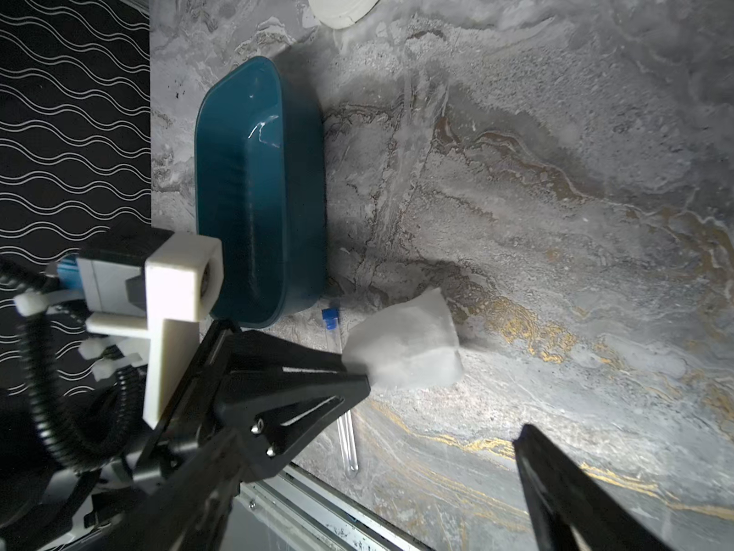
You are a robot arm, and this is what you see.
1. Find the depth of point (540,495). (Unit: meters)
approx. 0.082 meters
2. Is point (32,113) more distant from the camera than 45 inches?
no
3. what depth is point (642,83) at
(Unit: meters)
approx. 0.172 meters
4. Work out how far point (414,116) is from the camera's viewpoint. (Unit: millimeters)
approx. 266 millimeters
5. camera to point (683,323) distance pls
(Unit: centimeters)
approx. 16.5 centimeters
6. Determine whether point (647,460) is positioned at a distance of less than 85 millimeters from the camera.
no
